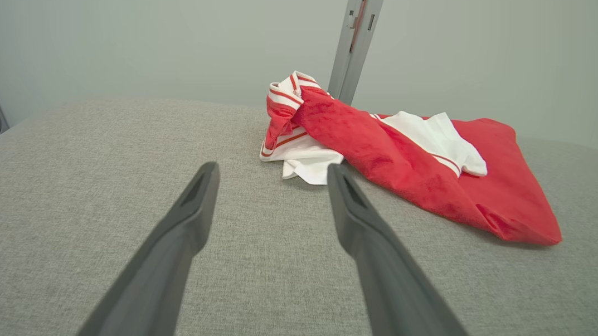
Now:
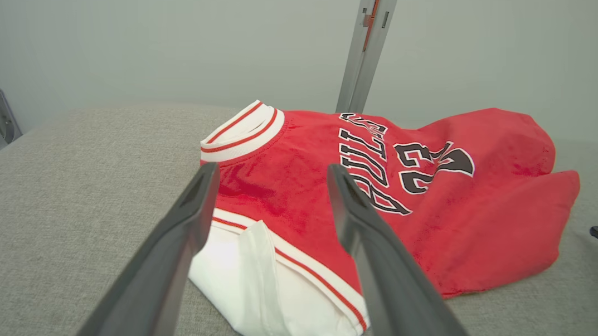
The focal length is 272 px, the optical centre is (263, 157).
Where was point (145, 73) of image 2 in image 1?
[135, 69]
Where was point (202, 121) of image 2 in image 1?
[192, 115]
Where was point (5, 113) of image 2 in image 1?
out of view
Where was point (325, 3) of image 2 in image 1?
[313, 4]
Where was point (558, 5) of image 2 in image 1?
[534, 12]
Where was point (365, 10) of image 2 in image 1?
[352, 12]
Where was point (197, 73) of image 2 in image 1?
[188, 69]
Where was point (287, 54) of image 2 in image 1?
[276, 53]
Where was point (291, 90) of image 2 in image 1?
hidden
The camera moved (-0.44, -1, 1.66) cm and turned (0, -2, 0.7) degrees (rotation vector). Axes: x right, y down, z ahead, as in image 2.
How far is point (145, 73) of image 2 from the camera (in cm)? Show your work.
Match in image 1: (135, 69)
Lens distortion: small
Without the rotation = (135, 69) rotated by (0, 2, -0.7) degrees = (145, 72)
Disparity in y = 72 - 73 = -1 px, too small to triangulate
Depth by eye ≈ 70.6 cm
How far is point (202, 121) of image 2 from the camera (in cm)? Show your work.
Match in image 1: (192, 115)
Lens distortion: small
Without the rotation = (192, 115) rotated by (0, 2, -0.7) degrees = (202, 116)
Disparity in y = 116 - 121 = -5 px, too small to triangulate
Depth by eye ≈ 37.4 cm
